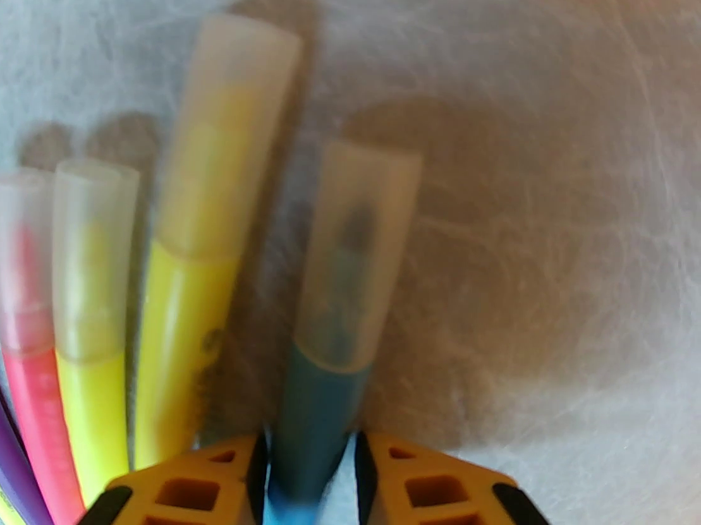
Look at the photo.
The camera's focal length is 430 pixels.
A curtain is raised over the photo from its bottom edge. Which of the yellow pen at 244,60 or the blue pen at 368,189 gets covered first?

the blue pen

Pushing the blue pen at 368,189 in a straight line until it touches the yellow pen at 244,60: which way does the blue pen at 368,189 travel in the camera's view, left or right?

left

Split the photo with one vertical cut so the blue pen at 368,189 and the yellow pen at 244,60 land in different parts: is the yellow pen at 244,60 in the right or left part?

left

